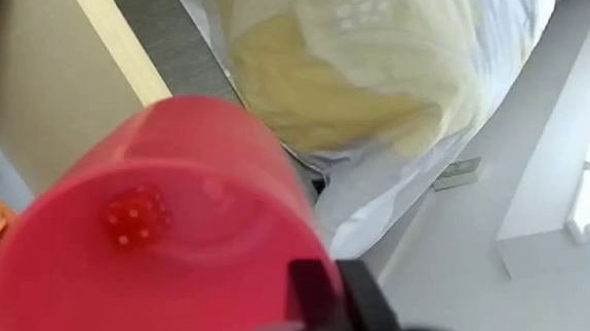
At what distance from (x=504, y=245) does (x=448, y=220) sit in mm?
344

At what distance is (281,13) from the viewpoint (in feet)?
3.237

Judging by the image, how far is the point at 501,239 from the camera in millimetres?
1441

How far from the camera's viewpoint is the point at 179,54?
3.358 ft

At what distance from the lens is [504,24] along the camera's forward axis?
1122 millimetres

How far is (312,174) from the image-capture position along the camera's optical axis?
1.142 meters

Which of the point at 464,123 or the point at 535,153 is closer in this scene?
the point at 464,123

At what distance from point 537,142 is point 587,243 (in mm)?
557

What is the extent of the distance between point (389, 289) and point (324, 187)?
61.2 centimetres

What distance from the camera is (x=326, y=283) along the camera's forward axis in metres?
0.155

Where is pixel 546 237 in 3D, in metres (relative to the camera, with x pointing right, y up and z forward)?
(0.432, -0.129, 1.385)

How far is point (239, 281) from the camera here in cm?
22.1

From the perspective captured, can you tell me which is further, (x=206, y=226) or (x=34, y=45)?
(x=34, y=45)

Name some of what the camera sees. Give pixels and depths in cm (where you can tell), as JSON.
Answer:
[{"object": "red die", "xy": [132, 217]}, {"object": "pink cup", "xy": [182, 298], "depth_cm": 21.7}]

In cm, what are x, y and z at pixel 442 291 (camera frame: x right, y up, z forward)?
(28.8, -25.2, 153.1)

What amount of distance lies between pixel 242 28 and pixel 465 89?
0.969 ft

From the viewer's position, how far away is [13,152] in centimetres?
61.4

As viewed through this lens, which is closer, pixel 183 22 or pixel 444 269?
pixel 183 22
